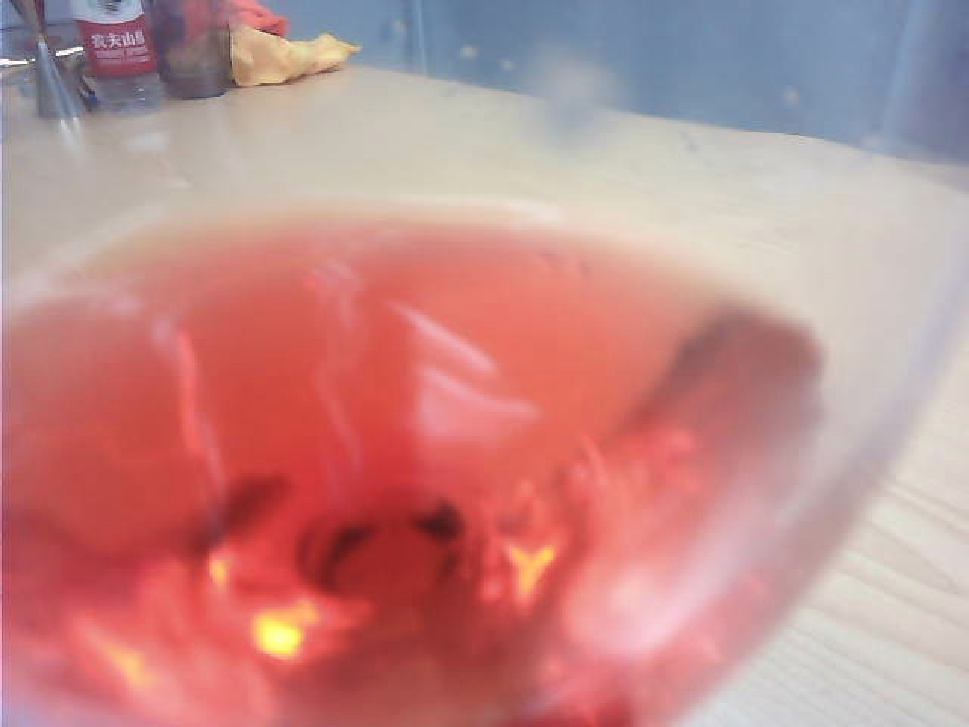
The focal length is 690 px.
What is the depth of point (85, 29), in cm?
62.7
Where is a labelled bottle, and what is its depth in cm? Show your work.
Position in the image: (118, 49)
Edge pixels: (88, 61), (151, 44)
Size in the image = √((151 - 88)² + (61 - 44)²) = 65 px
True size ≈ 5.8 cm
Distance from the camera = focal length × true size / size in the image = 690 × 5.8 / 65 = 61.6 cm
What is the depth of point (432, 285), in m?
0.379
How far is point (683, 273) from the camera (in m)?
0.391
